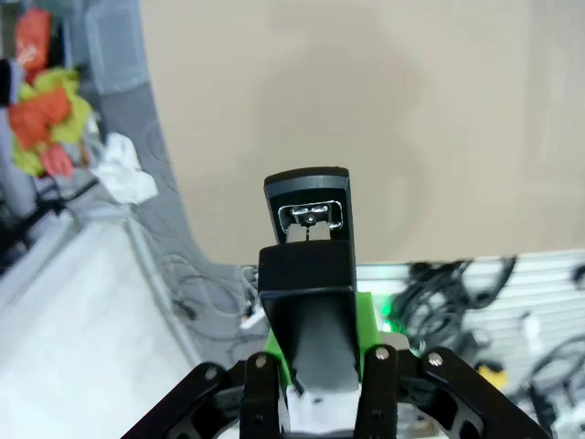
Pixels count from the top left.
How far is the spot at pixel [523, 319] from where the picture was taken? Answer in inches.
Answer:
It's about 20.7 in away.
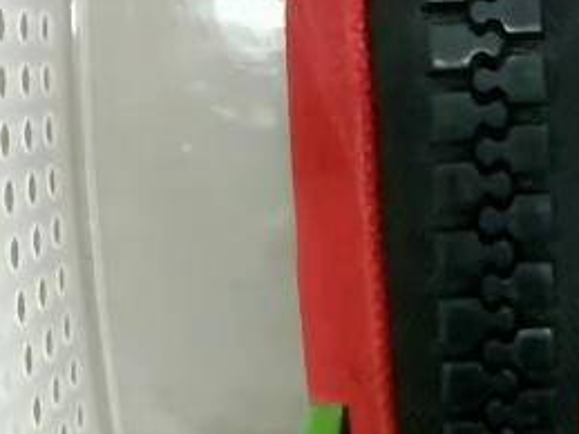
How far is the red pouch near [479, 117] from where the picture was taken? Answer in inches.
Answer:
It's about 3.8 in away.
